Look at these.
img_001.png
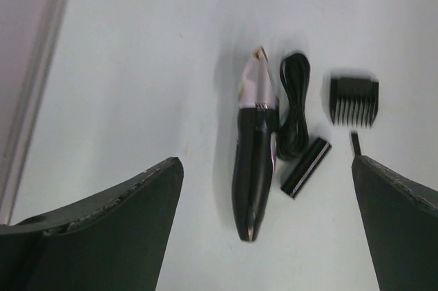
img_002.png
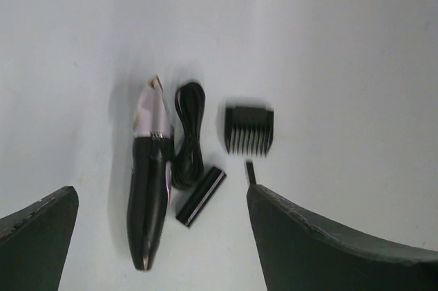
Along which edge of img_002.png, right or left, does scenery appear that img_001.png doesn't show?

right

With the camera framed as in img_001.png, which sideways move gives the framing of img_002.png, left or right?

right

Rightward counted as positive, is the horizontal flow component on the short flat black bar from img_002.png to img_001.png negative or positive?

positive

